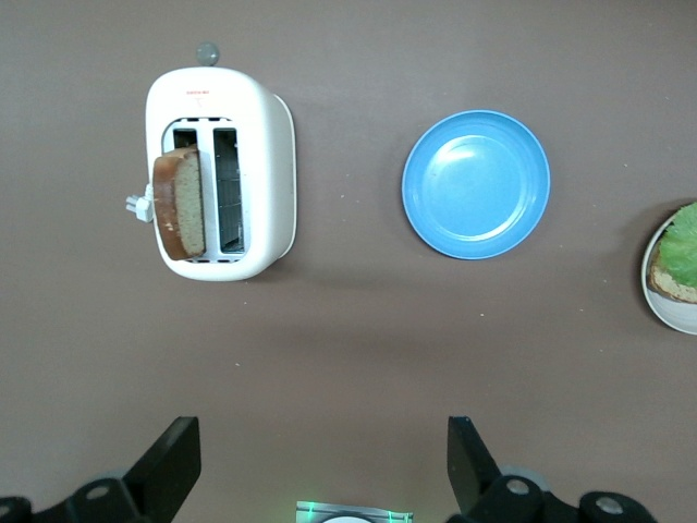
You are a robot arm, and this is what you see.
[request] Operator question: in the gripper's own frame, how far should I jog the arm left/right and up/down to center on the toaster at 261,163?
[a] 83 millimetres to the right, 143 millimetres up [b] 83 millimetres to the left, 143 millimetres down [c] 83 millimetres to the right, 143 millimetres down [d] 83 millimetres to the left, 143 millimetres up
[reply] [d] 83 millimetres to the left, 143 millimetres up
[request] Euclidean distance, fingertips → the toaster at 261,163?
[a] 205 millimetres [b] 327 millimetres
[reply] [b] 327 millimetres
